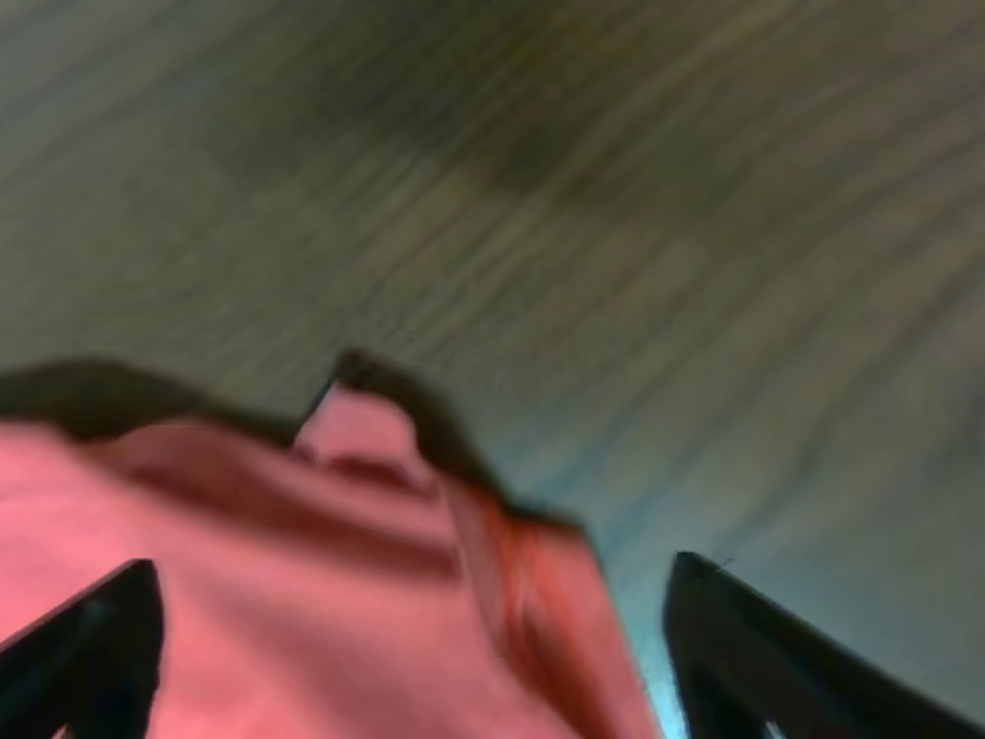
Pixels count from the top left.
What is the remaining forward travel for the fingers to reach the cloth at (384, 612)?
around 66 mm
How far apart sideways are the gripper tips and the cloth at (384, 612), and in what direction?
left 7 mm
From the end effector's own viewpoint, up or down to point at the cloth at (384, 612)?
down
